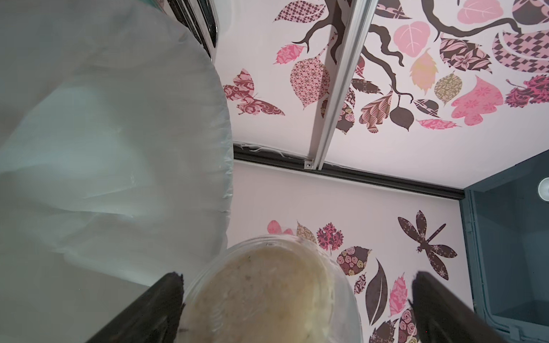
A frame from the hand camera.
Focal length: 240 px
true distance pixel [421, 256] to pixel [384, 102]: 52.9 centimeters
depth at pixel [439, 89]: 45.0 centimeters
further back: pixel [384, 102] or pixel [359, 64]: pixel [384, 102]
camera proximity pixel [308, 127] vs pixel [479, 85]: pixel [479, 85]
